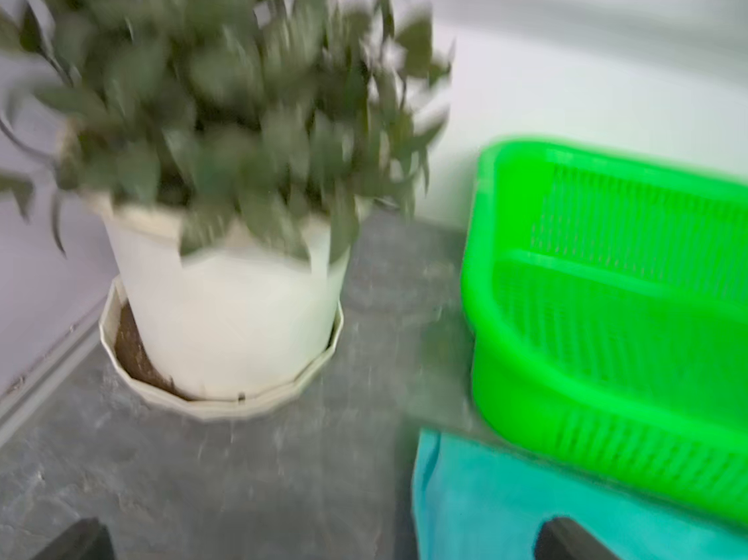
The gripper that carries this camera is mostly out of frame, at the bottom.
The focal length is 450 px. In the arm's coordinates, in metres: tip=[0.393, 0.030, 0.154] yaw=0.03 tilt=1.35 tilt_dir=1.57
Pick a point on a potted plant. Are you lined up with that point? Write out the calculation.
Potted plant: at (218, 173)
Spot straight below the gripper: below the image
Gap right in the image ≈ -0.033 m
Gap up in the image ≈ 0.087 m
Image right, in the arm's axes = (cos(yaw), sin(yaw)) = (cos(0.03), sin(0.03)) = (1.000, 0.030)
Image up, in the arm's axes = (-sin(yaw), cos(yaw)) = (-0.030, 1.000)
Move = gap right × image right + gap up × image up = -0.033 × (1.000, 0.030) + 0.087 × (-0.030, 1.000) = (-0.036, 0.086) m
New position = tip + move = (0.393, 0.030) + (-0.036, 0.086) = (0.357, 0.116) m
Length of the move = √((-0.036)² + 0.086²) = 0.093 m
Lined up (within 0.02 m)? 0.093 ≥ 0.02, so no
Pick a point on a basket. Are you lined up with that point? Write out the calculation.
Basket: at (706, 323)
Spot straight below the gripper: below the image
Gap right in the image ≈ 0.347 m
Gap up in the image ≈ 0.228 m
Image right, in the arm's axes = (cos(yaw), sin(yaw)) = (cos(0.03), sin(0.03)) = (1.000, 0.030)
Image up, in the arm's axes = (-sin(yaw), cos(yaw)) = (-0.030, 1.000)
Move = gap right × image right + gap up × image up = 0.347 × (1.000, 0.030) + 0.228 × (-0.030, 1.000) = (0.340, 0.238) m
New position = tip + move = (0.393, 0.030) + (0.340, 0.238) = (0.733, 0.268) m
Length of the move = √(0.340² + 0.238²) = 0.415 m
Lined up (within 0.02 m)? 0.415 ≥ 0.02, so no
